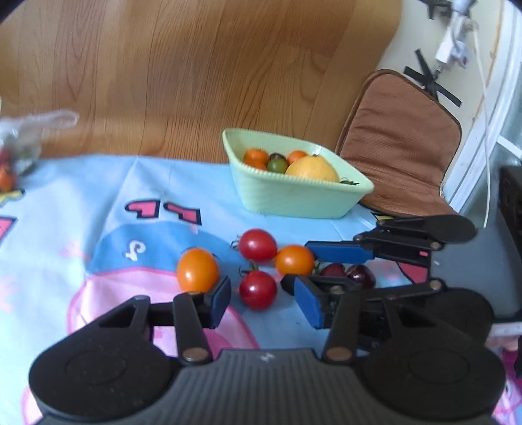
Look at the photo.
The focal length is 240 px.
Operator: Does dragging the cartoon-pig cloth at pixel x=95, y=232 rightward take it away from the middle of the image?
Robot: no
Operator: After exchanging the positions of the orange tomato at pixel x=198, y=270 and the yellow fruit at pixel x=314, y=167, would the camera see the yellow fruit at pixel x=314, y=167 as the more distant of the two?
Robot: no
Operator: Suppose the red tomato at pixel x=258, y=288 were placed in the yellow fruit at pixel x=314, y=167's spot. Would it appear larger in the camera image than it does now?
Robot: no
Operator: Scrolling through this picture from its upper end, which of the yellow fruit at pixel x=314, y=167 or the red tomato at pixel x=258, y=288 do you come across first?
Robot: the yellow fruit
